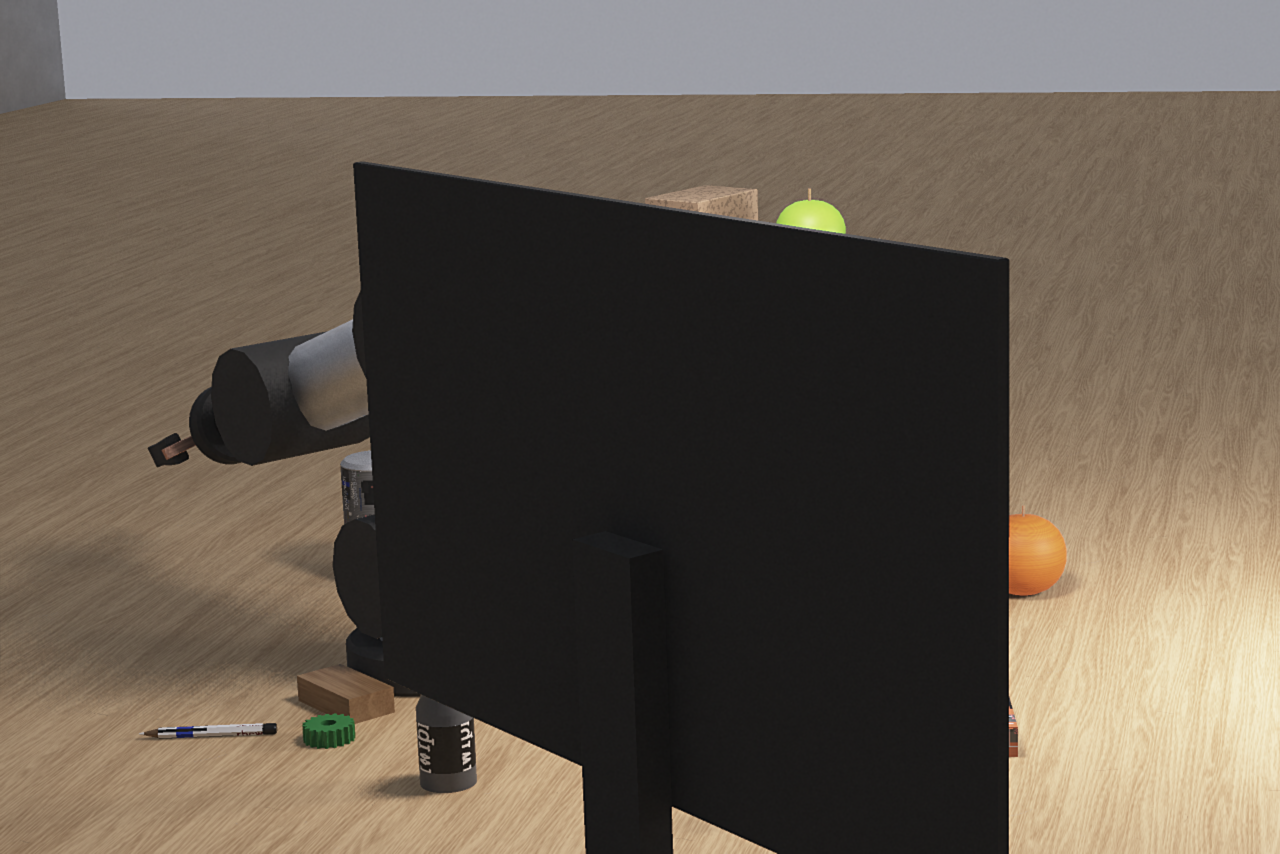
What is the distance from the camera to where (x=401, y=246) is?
62.73 inches

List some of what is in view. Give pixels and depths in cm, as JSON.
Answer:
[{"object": "bottle", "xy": [445, 747], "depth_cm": 180.5}, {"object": "gear", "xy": [328, 731], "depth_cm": 191.0}]

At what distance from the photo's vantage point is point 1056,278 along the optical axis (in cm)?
377.0

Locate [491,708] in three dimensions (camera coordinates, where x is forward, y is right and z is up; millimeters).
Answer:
(1604, -97, -184)

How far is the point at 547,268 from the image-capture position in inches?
57.84

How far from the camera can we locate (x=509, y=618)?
5.146 ft

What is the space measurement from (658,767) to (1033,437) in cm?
143.3

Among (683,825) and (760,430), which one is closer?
(760,430)

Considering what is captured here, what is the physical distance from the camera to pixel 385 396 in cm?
164.1

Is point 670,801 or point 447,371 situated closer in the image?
point 670,801

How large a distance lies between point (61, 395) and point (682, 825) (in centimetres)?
168.7

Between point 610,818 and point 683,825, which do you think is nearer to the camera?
point 610,818

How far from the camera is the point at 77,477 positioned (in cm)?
277.2

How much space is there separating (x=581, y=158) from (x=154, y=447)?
3167mm

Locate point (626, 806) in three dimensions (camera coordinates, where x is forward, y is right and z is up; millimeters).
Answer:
(1455, -8, -225)

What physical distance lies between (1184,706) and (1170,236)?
2288mm

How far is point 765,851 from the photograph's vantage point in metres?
1.690

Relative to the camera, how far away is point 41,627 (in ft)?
7.338
